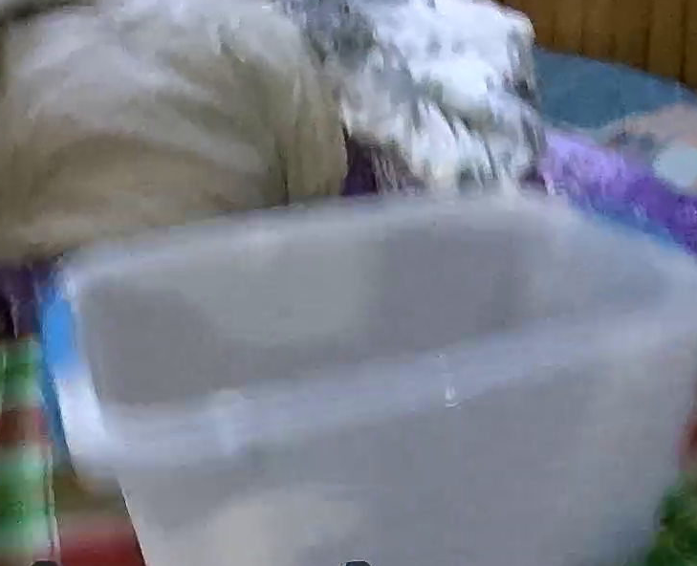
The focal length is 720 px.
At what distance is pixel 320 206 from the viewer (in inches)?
30.03

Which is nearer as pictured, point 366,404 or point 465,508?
point 366,404

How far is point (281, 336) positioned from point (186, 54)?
0.324 metres

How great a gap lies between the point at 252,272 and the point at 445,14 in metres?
0.508

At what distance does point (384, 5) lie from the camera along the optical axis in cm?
73.3

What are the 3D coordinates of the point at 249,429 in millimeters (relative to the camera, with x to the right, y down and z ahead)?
(-27, 40, 192)

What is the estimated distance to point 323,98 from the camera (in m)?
0.685

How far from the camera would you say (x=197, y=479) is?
19.9 cm

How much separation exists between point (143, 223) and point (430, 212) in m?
0.296

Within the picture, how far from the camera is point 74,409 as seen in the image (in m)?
0.201

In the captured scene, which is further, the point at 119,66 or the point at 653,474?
the point at 119,66

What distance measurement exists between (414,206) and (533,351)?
0.592ft

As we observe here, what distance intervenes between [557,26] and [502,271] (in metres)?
1.287

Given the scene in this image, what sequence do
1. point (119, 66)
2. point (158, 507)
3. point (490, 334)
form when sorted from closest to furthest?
1. point (158, 507)
2. point (490, 334)
3. point (119, 66)

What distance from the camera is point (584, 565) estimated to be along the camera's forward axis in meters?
0.302

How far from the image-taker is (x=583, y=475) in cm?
27.1

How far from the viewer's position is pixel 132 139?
0.564 metres

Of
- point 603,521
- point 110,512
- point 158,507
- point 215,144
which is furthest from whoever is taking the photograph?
point 215,144

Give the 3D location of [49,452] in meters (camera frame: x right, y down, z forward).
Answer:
(-0.187, 0.105, 0.411)

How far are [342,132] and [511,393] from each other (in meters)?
0.503

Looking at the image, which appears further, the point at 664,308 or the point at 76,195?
the point at 76,195

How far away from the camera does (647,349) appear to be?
0.817ft

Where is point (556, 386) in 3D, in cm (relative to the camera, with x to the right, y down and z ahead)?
(7.4, 3.4, 24.2)
